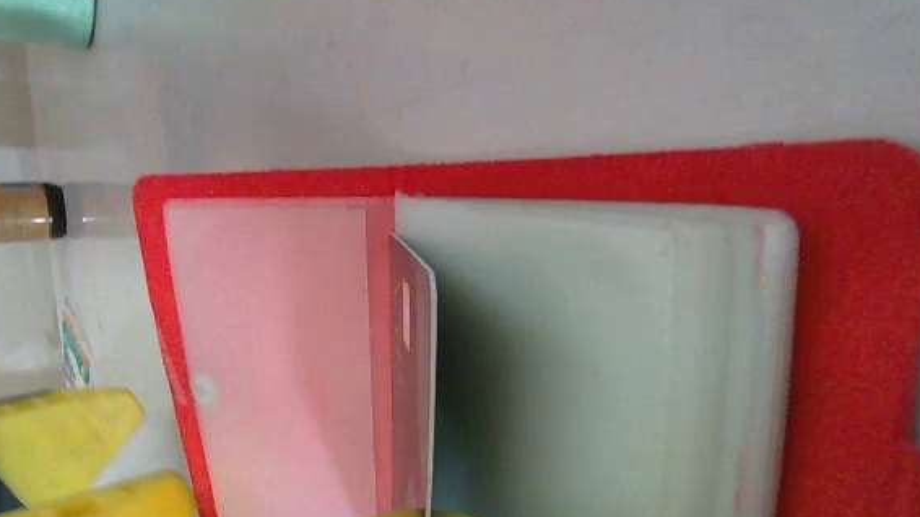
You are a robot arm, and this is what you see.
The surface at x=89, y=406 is 35 mm above the tabletop.
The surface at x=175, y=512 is 32 mm above the tabletop.
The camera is 77 mm above the tabletop.
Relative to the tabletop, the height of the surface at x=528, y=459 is 0 mm.
